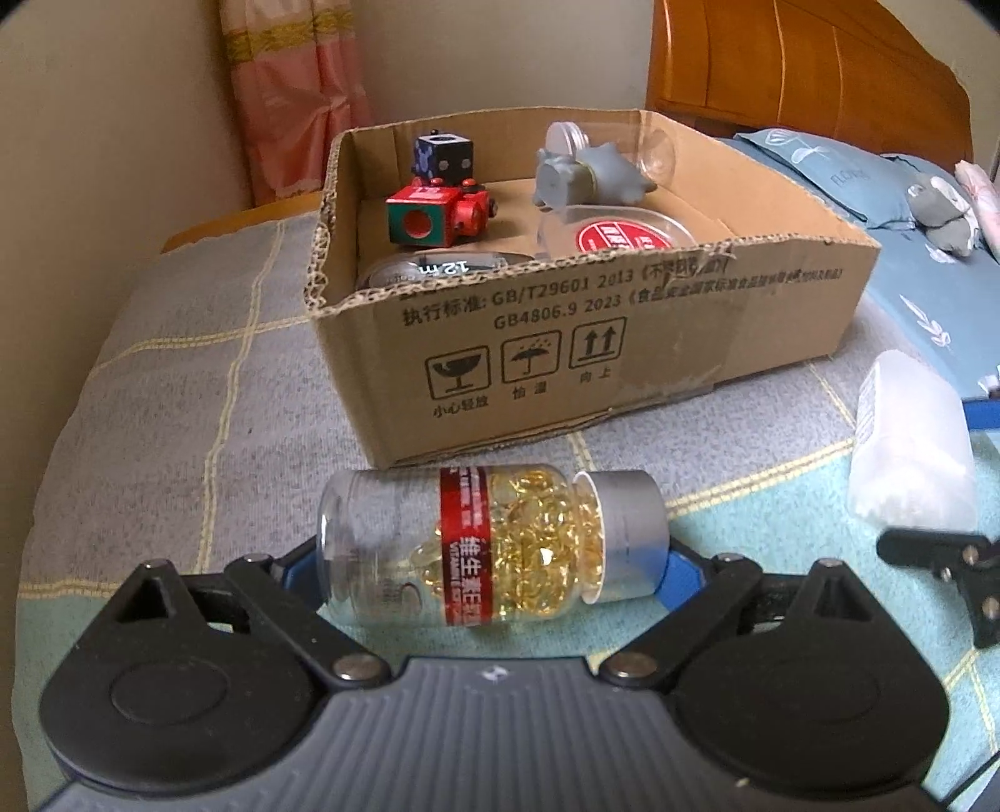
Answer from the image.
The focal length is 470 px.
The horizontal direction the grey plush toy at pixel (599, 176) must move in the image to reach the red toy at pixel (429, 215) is left.
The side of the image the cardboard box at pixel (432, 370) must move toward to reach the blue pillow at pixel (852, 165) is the right.
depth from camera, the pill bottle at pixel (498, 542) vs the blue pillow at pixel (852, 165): closer
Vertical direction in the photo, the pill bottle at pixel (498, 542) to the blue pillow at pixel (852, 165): up.
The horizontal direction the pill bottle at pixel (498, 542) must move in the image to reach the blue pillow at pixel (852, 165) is right.
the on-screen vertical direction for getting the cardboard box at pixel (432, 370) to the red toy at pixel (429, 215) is up
